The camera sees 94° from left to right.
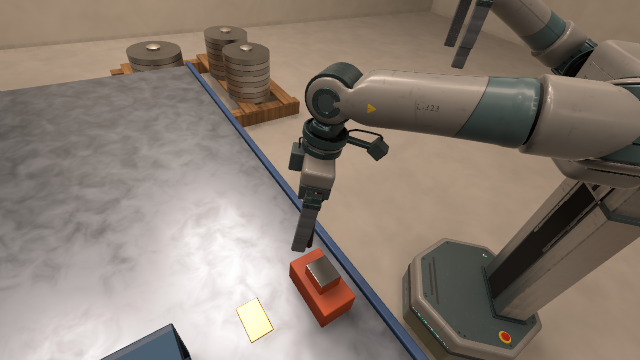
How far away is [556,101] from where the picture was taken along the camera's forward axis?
292 millimetres

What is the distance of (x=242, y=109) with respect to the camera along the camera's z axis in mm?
2531

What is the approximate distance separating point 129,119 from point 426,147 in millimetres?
2265

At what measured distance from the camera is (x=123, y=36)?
3708mm

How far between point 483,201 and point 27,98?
259.5 cm

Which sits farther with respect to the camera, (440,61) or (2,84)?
(440,61)

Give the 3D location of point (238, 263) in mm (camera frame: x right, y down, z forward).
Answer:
(-195, 200, 717)

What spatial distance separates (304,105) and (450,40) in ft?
7.641

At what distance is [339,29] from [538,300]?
4733 millimetres

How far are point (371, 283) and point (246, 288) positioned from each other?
1.116 meters

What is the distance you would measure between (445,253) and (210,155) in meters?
1.220

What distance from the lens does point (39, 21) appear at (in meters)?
3.219

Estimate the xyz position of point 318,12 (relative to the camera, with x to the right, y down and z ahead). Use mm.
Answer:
(-25, -2784, 4981)

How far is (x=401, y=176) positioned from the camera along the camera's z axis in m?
2.331

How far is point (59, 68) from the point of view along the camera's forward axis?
9.914ft

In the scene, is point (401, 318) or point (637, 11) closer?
point (401, 318)

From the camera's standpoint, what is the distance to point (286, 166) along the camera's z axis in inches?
89.79

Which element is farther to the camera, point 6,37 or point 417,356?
point 6,37

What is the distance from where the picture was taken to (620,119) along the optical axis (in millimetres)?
290

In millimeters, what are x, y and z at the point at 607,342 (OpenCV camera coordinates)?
(1474, 833, 1536)

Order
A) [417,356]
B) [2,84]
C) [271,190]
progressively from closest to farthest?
[417,356]
[271,190]
[2,84]

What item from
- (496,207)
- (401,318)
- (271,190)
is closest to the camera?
(271,190)

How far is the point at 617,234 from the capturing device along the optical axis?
885 millimetres
